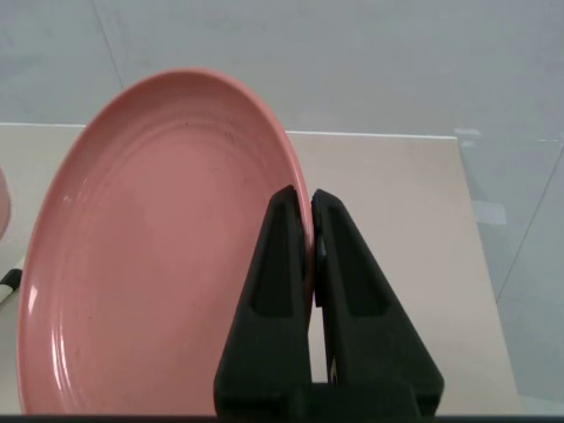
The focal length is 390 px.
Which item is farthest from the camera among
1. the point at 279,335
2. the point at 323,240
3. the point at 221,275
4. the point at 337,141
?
the point at 337,141

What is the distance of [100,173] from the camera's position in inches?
7.23

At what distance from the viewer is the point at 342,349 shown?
2.83 inches

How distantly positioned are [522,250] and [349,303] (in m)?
0.818

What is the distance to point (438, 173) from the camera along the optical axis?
57.6 centimetres

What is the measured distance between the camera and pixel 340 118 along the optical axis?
677 millimetres

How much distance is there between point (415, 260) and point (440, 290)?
0.048 meters

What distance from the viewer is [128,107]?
16.6 cm

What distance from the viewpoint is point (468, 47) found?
55.6 centimetres

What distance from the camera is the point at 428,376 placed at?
0.068 m

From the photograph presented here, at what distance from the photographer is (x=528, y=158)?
2.098 ft

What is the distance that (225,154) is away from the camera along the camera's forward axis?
15.1 cm

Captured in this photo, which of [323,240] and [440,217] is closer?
[323,240]

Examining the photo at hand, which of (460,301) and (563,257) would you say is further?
(563,257)

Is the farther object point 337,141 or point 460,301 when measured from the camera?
point 337,141

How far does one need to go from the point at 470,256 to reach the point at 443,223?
0.198 ft

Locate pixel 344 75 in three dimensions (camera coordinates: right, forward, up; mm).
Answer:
(101, 627, 220)

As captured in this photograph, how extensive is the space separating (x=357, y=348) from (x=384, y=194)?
1.625 ft

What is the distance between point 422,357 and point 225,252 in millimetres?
92

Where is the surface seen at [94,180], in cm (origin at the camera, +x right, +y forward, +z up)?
(-9.0, 18.5, 1.5)

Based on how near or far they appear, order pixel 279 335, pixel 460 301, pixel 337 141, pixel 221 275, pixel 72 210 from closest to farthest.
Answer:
1. pixel 279 335
2. pixel 221 275
3. pixel 72 210
4. pixel 460 301
5. pixel 337 141

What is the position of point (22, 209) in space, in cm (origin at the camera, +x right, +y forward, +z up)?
(-41.0, 60.4, 0.3)

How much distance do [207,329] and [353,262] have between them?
7.8 centimetres
